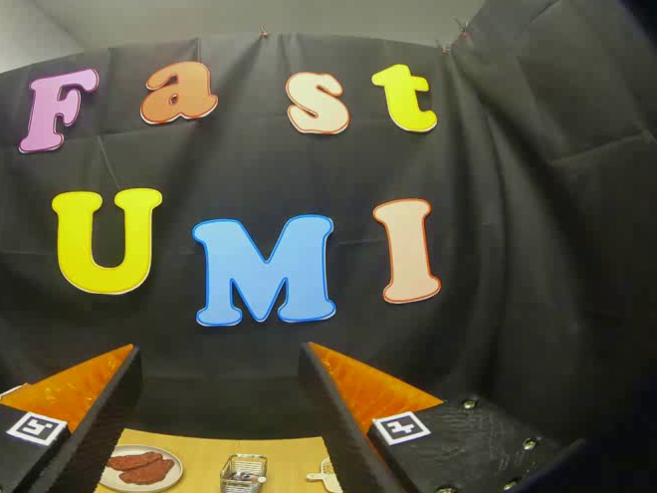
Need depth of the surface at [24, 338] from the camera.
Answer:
around 58.3 centimeters
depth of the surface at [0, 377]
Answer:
around 54.2 centimeters
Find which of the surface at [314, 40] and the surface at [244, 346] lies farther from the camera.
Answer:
the surface at [314, 40]
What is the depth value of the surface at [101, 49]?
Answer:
around 69.1 centimeters
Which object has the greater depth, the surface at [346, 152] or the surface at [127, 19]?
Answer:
the surface at [127, 19]
